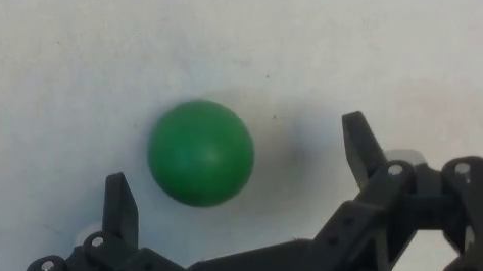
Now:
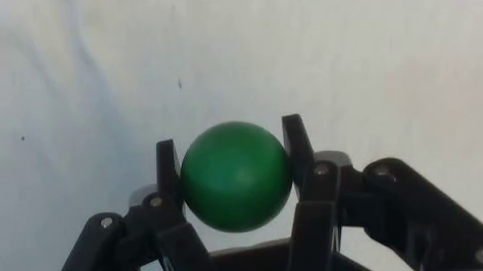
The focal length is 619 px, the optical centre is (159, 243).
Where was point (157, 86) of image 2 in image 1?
out of view
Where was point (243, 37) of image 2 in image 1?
out of view
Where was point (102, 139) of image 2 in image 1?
out of view
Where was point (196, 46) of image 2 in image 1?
out of view
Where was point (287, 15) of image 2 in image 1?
out of view
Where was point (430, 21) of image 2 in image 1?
out of view
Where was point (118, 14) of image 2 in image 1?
out of view
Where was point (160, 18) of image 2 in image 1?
out of view
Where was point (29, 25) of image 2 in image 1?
out of view
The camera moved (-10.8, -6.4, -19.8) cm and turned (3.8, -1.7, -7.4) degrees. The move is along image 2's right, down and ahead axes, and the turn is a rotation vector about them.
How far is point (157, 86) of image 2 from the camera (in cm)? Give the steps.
Match in image 1: out of view, so can't triangulate
Depth ≈ 38.9 cm
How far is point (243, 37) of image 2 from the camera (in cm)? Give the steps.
Match in image 1: out of view, so can't triangulate
Depth ≈ 36.8 cm
